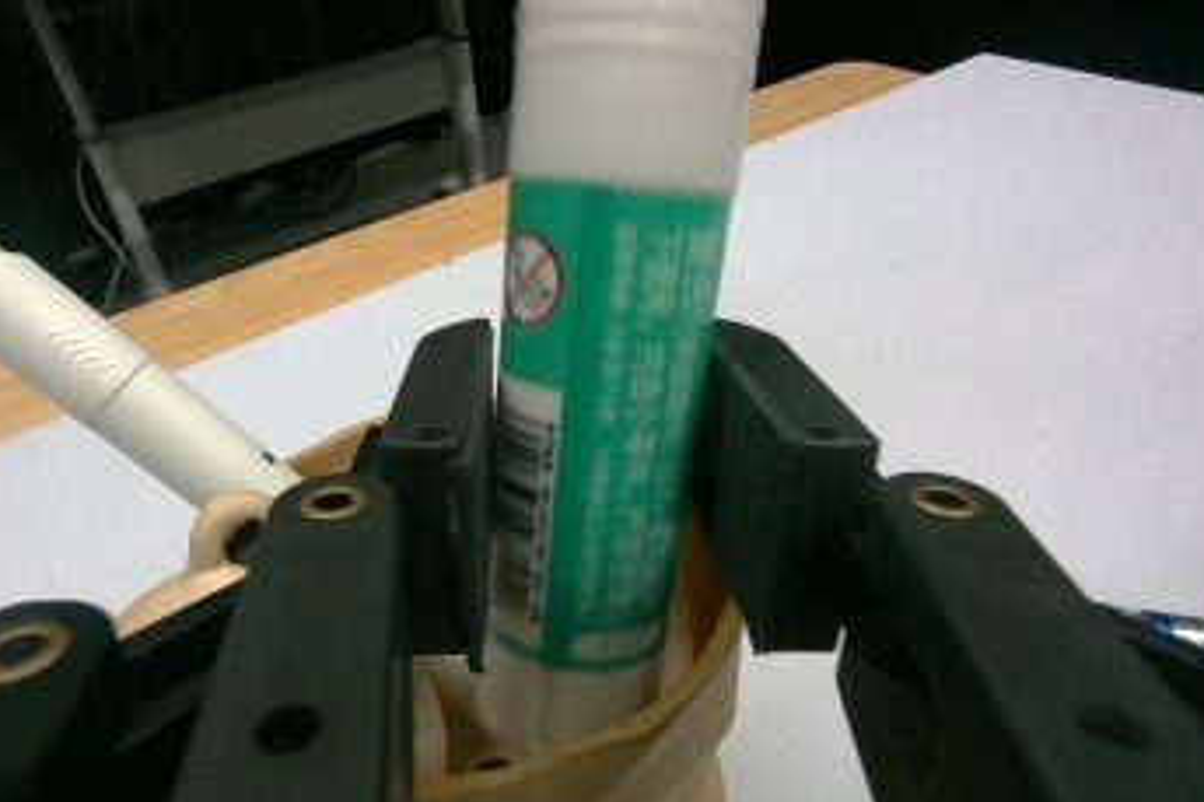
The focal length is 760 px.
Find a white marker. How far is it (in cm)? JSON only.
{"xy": [75, 358], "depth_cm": 9.4}
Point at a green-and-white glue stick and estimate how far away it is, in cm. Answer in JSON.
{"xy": [610, 404], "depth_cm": 7.8}
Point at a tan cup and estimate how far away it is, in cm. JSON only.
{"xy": [621, 772], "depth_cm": 8.3}
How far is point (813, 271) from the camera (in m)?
0.300
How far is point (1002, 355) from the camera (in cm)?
25.1
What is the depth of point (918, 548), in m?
0.062
